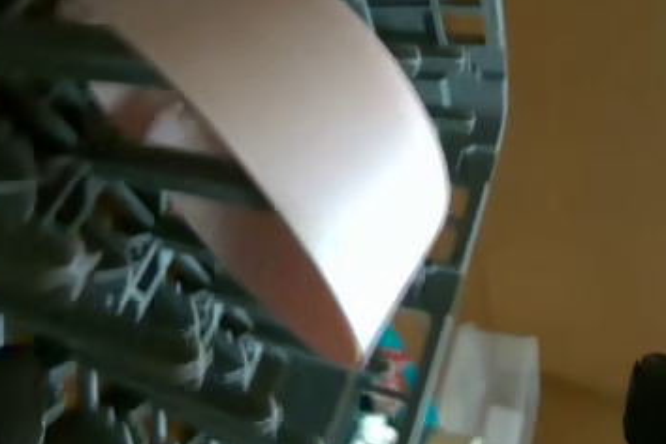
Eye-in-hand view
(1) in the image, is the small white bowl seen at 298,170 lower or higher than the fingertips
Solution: higher
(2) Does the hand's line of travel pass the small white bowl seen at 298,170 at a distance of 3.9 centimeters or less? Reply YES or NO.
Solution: YES
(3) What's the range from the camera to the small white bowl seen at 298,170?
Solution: 13 centimeters
